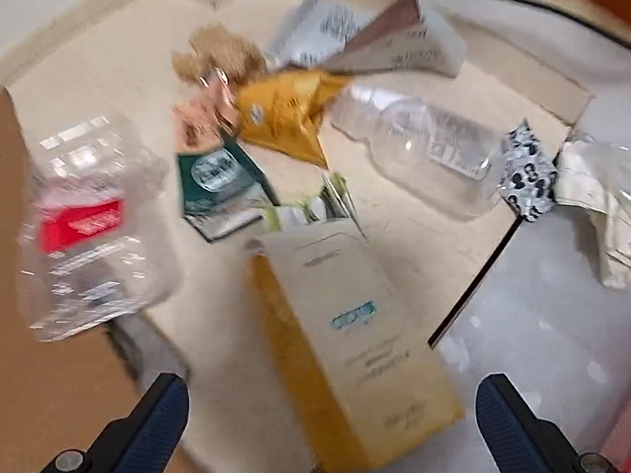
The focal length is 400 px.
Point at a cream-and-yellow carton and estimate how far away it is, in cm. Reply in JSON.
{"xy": [355, 351], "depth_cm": 16.6}
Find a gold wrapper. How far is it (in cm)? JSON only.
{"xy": [286, 111], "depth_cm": 22.7}
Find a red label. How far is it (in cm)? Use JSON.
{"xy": [92, 227], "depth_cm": 21.0}
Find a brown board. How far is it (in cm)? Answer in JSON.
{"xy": [0, 300], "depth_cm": 21.0}
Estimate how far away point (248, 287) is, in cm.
22.2
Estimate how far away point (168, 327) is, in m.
0.211
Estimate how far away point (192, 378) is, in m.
0.199
